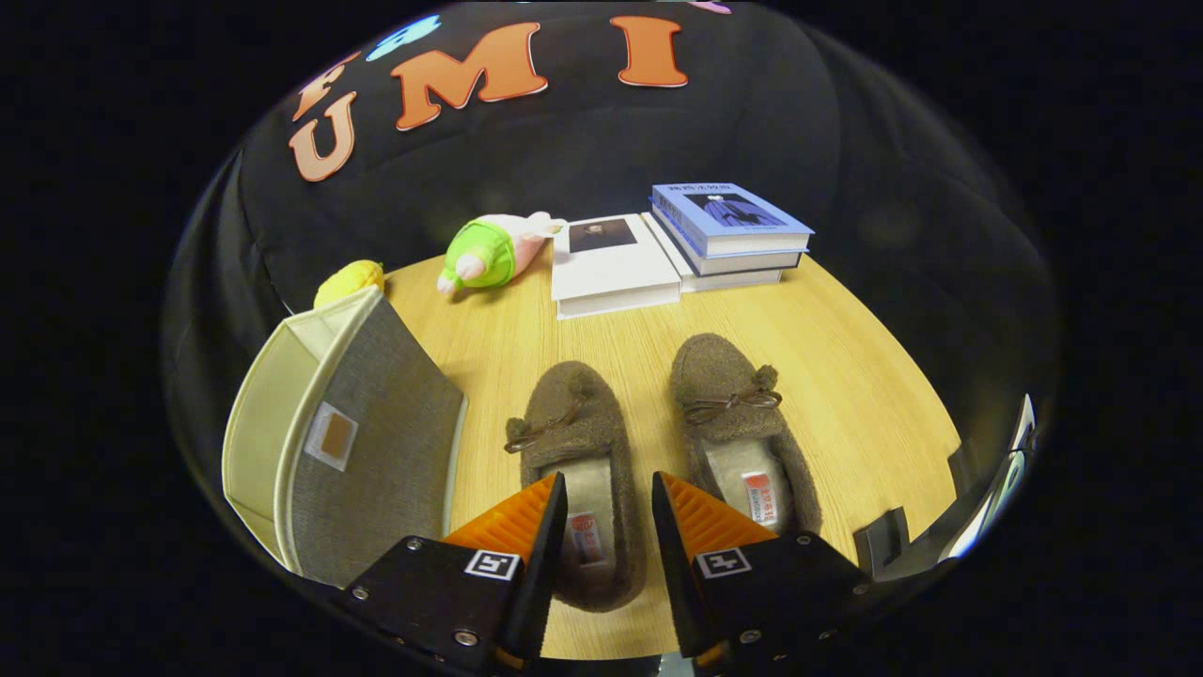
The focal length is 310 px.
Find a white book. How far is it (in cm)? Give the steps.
Pixel: (612, 266)
Endpoints: (551, 273), (666, 255)
Size in the image = √((666 - 551)² + (273 - 255)²) = 116 px
Actual size ≈ 16.1 cm
Distance = focal length · actual size / size in the image = 310 · 16.1 / 116 = 43.0 cm
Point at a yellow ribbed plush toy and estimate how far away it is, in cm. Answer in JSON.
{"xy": [361, 274], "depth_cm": 41.8}
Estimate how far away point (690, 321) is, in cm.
36.1
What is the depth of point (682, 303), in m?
0.390
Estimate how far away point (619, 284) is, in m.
0.366
